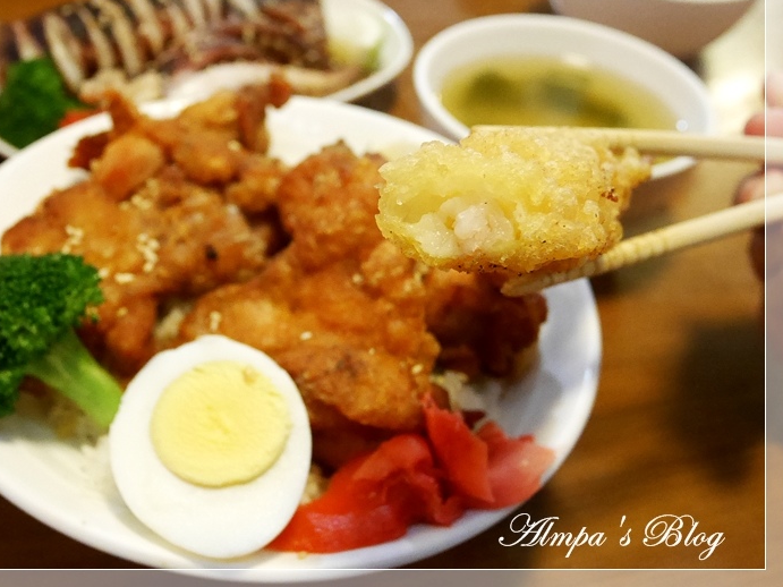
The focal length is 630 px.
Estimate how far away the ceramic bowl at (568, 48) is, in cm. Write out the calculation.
Opposite edges: (412, 82), (696, 75)
True size: about 12.6 cm
Apparent size = sqrt((696 - 412)^2 + (82 - 75)^2) = 284 px
Depth = focal length * true size / apparent size = 630 * 12.6 / 284 = 28.0 cm
